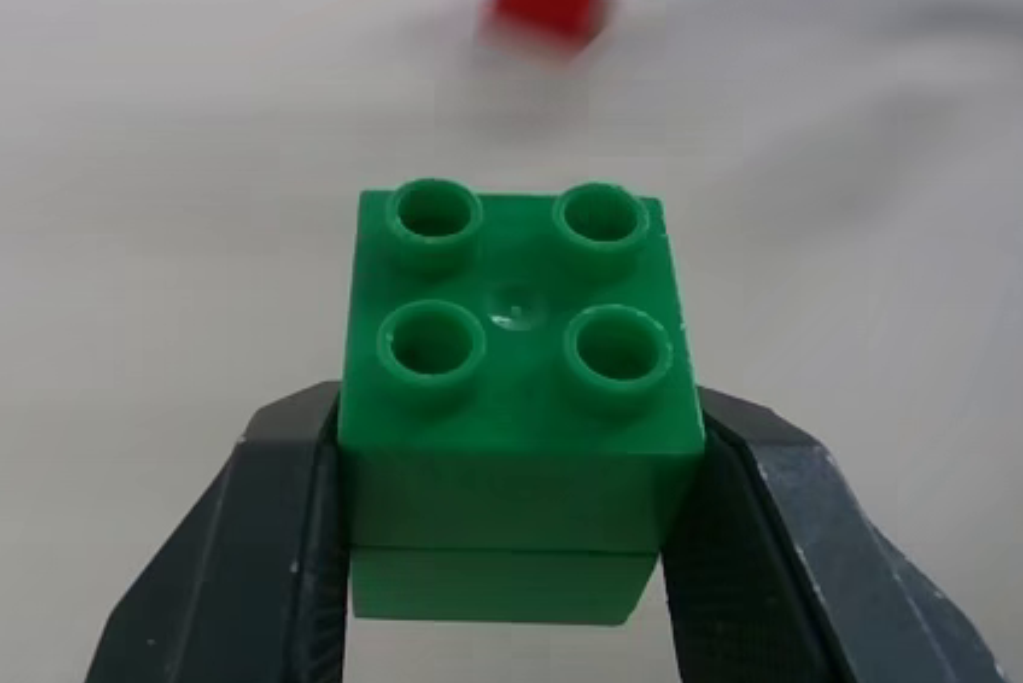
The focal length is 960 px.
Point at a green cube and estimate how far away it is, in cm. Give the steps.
Location: (515, 387)
Edges: (341, 398), (698, 406)
Size in pixels = sqrt((698 - 341)**2 + (406 - 398)**2) = 357 px
Actual size ~ 3.1 cm
Distance = focal length * actual size / size in pixels = 960 * 3.1 / 357 = 8.3 cm
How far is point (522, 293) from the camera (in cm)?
8.9
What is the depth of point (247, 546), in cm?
6.8
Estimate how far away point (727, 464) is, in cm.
7.7
